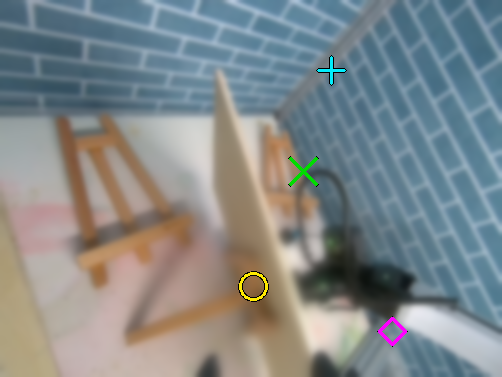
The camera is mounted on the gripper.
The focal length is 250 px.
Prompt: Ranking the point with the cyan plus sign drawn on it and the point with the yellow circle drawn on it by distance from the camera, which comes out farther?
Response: The point with the cyan plus sign drawn on it.

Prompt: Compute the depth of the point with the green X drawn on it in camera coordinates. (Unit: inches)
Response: 35 inches.

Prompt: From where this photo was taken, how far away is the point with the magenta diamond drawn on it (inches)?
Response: 29 inches.

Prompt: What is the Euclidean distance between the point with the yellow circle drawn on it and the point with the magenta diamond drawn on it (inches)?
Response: 27 inches.

